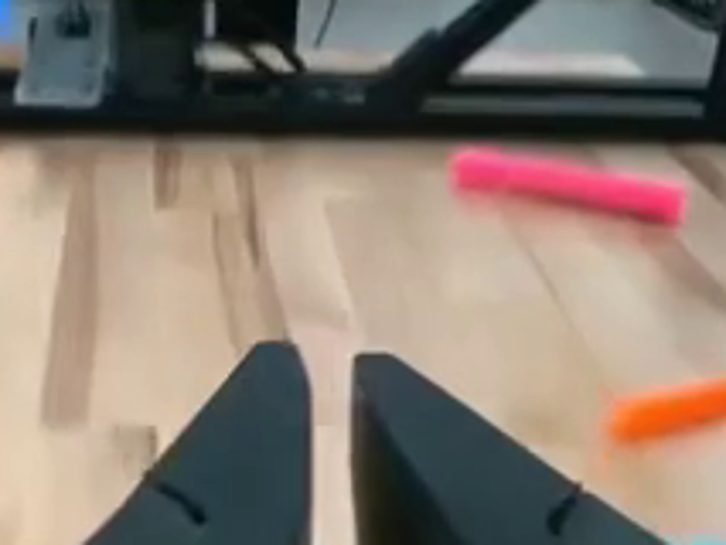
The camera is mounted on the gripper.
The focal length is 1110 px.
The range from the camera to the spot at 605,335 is 486 mm.
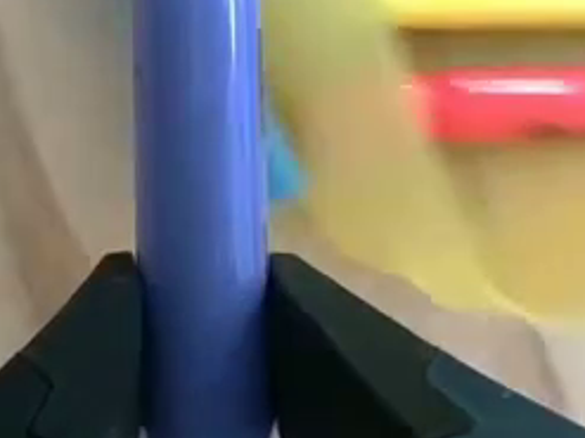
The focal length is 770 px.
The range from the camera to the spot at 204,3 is 95 mm.
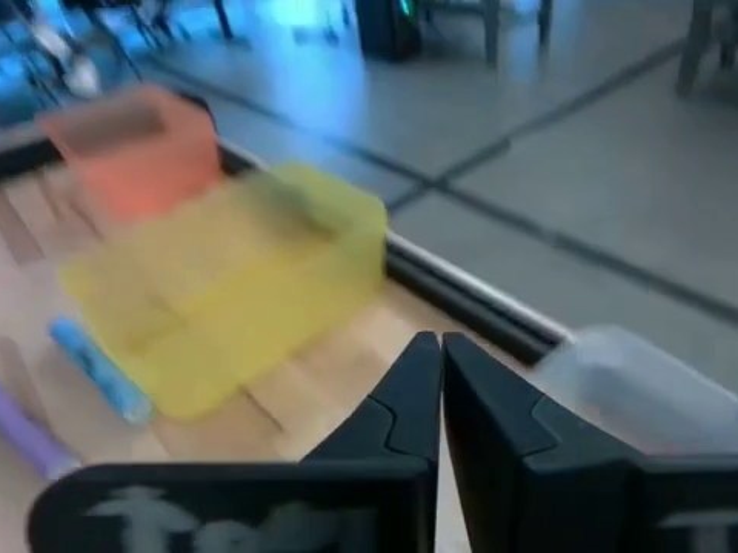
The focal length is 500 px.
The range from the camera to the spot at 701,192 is 1796 mm.
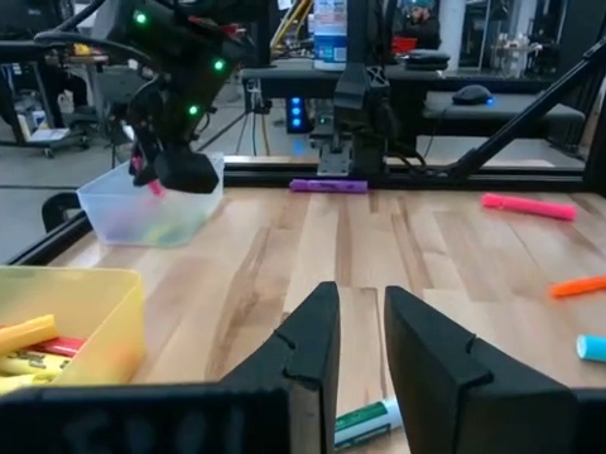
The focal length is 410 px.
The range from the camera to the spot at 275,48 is 1052 mm.
